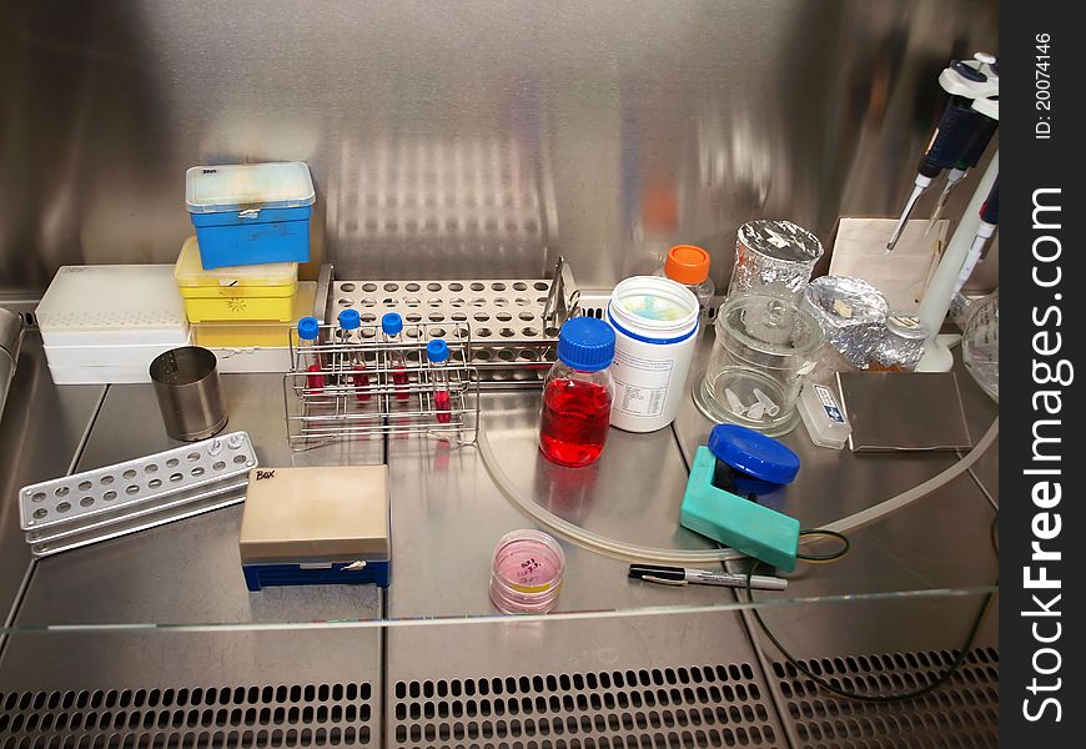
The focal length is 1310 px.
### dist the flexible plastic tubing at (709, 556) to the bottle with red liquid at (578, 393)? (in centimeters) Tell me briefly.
About 19.9 cm apart.

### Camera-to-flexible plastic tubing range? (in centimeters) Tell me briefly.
Close to 114.5 cm.

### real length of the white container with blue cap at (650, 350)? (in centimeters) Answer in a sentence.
I'd say 14.6 cm.

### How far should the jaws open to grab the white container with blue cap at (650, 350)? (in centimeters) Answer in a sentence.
That'd be about 7.5 cm.

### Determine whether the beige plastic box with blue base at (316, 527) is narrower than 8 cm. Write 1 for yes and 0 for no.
0

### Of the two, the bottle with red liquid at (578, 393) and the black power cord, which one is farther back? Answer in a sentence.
My answer is the bottle with red liquid.

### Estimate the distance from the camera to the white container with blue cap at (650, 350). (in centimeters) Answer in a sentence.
The camera is 120.6 cm from the white container with blue cap at (650, 350).

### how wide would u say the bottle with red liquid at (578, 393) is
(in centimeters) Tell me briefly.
6.5 cm or so.

